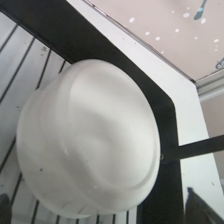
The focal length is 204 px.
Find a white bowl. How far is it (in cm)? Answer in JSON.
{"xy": [86, 137], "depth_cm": 12.2}
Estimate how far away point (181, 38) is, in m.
0.435
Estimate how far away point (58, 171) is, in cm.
11.7
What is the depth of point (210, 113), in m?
0.527
